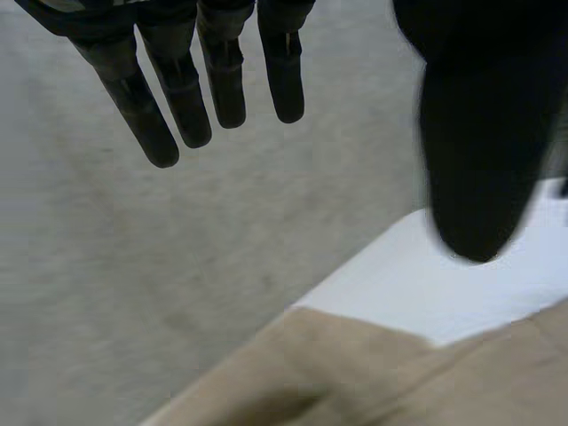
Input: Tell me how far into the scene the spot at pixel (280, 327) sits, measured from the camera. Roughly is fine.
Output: approx. 64 centimeters
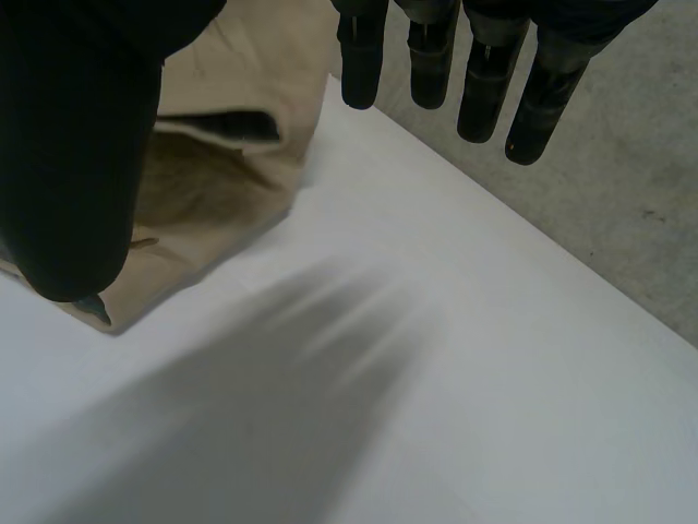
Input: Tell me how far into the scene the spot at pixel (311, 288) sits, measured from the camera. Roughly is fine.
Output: approx. 26 centimeters
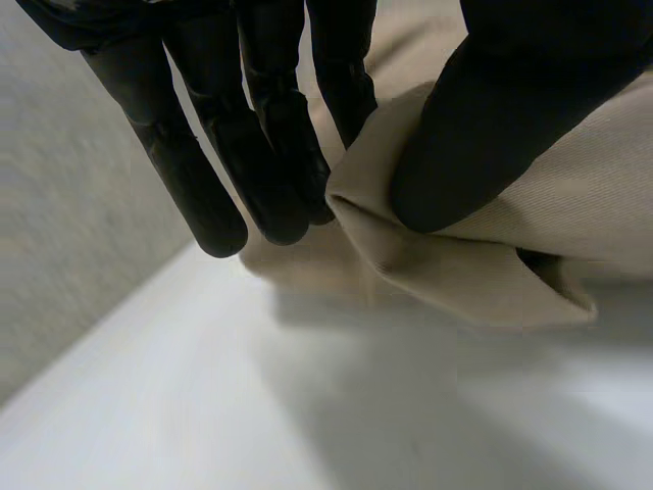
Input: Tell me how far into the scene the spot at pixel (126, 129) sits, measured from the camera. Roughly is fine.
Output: approx. 54 centimeters
